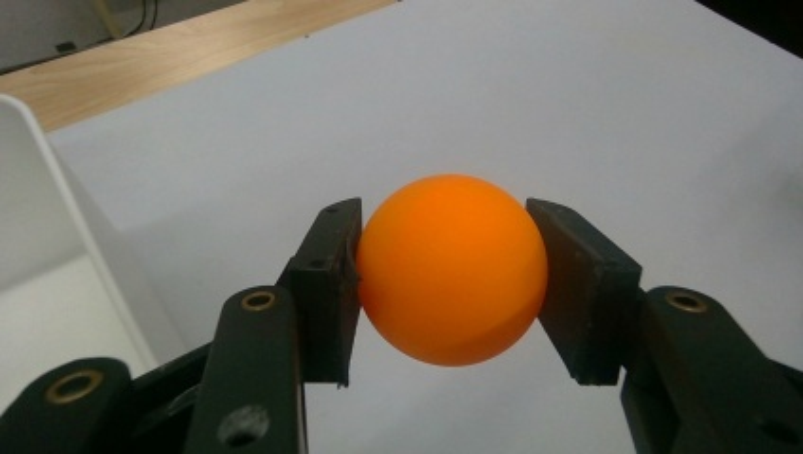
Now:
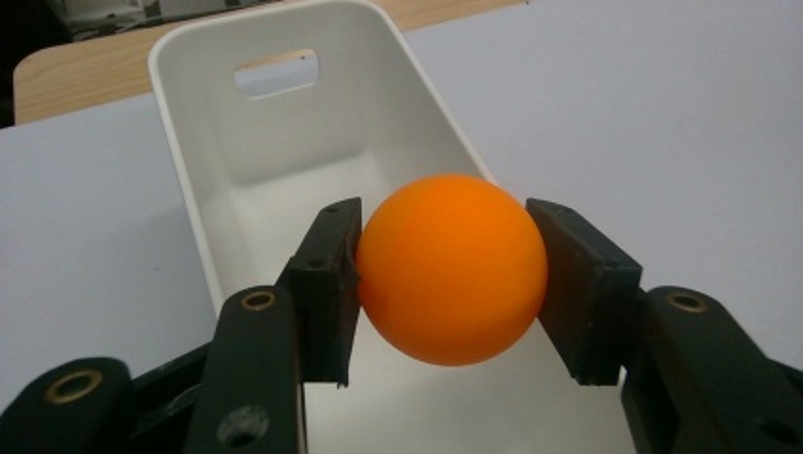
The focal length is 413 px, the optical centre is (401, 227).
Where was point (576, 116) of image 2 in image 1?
[356, 151]
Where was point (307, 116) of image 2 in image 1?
[4, 222]
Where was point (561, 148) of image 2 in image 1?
[340, 189]
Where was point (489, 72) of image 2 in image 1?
[265, 119]
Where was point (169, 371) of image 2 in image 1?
on the gripper
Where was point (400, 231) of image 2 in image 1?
moved
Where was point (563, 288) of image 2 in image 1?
on the gripper
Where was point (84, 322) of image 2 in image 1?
out of view
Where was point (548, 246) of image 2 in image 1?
on the gripper
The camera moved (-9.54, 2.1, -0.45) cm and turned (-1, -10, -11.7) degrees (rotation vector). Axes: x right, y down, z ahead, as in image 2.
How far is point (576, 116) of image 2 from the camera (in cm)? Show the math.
Match in image 1: (356, 151)
Lens distortion: small
Corrected for the turn = (356, 151) rotated by (1, 10, 11.7) degrees = (445, 143)
Disparity in x = 445 - 576 = -131 px
Pixels from centre = 445 - 401 = 44 px
Depth = (focal length * move right - pixels from centre * move ahead) / disparity = (413 * (-9.54) - 44 * (-0.45)) / (-131) = (-3940.02 - (-19.8)) / (-131) = -3920.22 / (-131) = 29.9 cm
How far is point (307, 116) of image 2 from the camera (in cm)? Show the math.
Match in image 1: (4, 222)
Lens distortion: small
Corrected for the turn = (4, 222) rotated by (1, 10, 11.7) degrees = (131, 153)
Disparity in x = 131 - 307 = -176 px
Pixels from centre = 131 - 401 = -270 px
Depth = (focal length * move right - pixels from centre * move ahead) / disparity = (413 * (-9.54) - (-270) * (-0.45)) / (-176) = (-3940.02 - 121.5) / (-176) = -4061.52 / (-176) = 23.1 cm
